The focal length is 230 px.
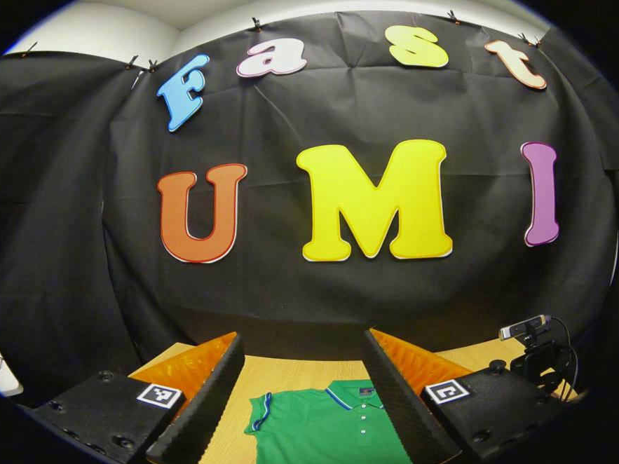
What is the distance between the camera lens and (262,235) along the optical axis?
50.8 centimetres

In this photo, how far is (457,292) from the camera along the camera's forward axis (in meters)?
0.436

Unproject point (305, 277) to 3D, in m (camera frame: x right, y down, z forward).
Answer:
(-0.010, 0.116, 0.496)

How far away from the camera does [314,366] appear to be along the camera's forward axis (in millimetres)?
509

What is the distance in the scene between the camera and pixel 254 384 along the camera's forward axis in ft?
1.427

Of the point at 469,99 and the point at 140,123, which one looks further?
the point at 140,123

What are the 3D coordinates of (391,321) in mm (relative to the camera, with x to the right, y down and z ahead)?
(194, 244, 473)

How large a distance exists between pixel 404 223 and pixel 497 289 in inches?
13.43

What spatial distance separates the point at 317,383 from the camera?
43.9 cm

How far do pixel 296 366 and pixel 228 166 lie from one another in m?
0.622

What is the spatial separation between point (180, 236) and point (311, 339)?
0.461m

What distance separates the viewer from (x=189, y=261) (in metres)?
0.534

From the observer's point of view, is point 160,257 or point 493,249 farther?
point 160,257

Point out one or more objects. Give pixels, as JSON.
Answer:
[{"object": "stand", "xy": [533, 347]}, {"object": "shirt", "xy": [322, 427]}]

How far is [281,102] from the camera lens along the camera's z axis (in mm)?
475

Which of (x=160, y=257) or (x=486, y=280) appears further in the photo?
(x=160, y=257)

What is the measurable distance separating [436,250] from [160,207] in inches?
28.33

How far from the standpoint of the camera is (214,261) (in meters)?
0.527
